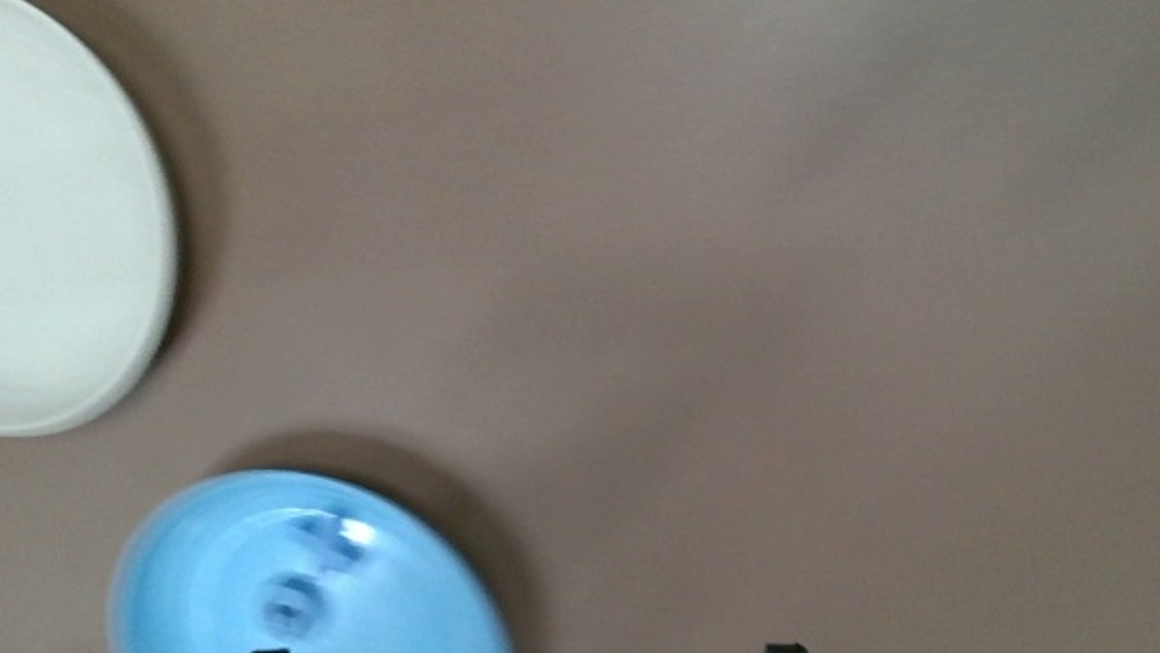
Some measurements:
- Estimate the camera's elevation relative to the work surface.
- 32.3 cm
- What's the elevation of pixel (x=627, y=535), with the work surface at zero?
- 0.0 cm
